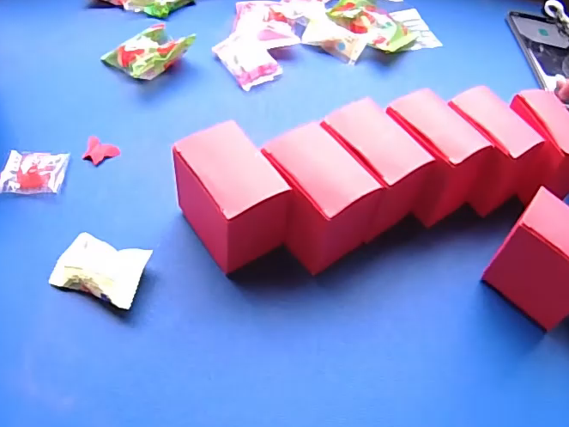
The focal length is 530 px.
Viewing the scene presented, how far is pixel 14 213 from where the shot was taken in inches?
14.82

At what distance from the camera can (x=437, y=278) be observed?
36.9 cm

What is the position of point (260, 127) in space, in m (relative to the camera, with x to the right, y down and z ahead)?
(-0.020, -0.073, 0.443)

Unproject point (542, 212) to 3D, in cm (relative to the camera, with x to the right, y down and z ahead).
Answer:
(17.0, -0.5, 32.1)

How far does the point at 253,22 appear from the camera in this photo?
492 mm

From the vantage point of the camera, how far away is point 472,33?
0.543 metres

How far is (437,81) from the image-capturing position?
492 millimetres

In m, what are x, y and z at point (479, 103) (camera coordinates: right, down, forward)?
(0.147, -0.086, 0.376)

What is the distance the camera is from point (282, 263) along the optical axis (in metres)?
0.366

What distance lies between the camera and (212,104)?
45.4 centimetres

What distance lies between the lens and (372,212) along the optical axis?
0.337 m

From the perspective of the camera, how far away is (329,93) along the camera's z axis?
0.472 metres
